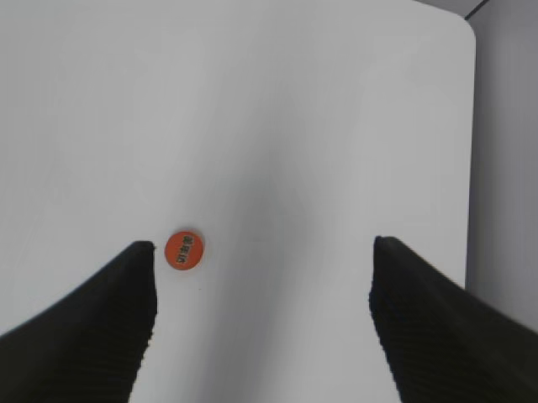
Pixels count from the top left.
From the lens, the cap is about 30 cm away.
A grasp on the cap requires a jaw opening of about 3 cm.
